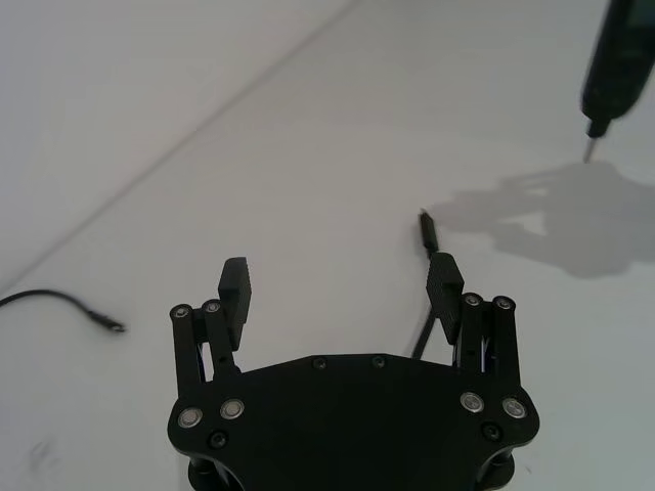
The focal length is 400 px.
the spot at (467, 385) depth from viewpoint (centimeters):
11.1
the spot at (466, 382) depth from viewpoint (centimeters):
11.2
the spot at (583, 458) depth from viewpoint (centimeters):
16.3
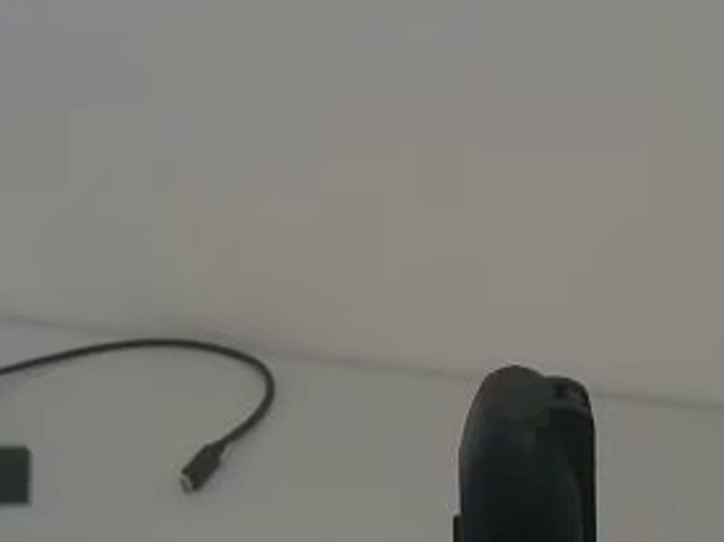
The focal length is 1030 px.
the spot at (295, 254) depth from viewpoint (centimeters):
61.0
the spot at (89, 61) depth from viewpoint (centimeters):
59.6
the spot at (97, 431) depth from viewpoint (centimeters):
55.7
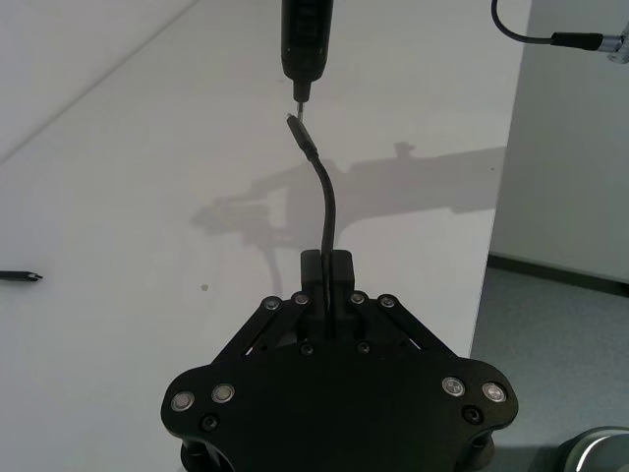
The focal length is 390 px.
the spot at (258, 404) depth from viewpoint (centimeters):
9.3
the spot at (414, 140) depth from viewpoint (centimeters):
33.3
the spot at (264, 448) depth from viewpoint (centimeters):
8.4
